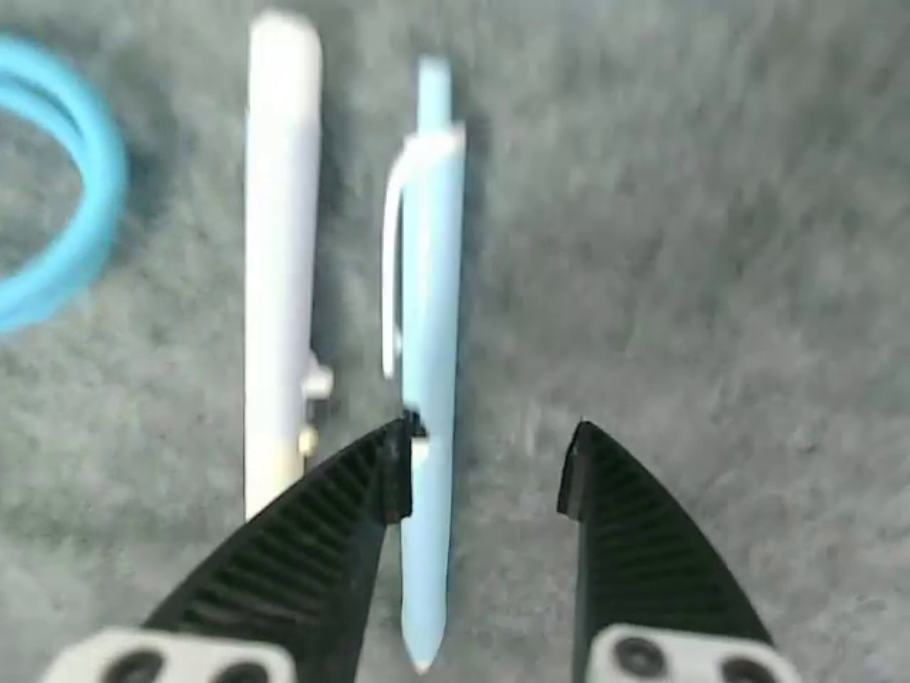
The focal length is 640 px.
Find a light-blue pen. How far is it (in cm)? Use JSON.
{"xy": [428, 357], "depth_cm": 13.2}
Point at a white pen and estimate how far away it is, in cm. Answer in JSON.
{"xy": [280, 256], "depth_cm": 12.5}
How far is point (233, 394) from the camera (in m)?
0.143
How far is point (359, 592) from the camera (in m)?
0.098
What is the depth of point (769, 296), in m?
0.134
